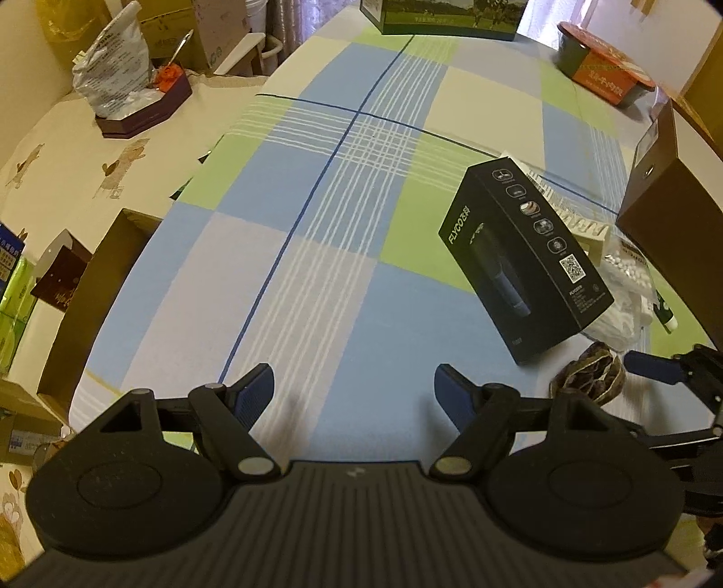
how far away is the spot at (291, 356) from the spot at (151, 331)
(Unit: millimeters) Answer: roughly 113 millimetres
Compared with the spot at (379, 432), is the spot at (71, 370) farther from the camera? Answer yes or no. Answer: yes
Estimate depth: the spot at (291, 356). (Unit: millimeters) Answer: roughly 222 millimetres
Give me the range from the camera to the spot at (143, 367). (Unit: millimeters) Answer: roughly 211 millimetres
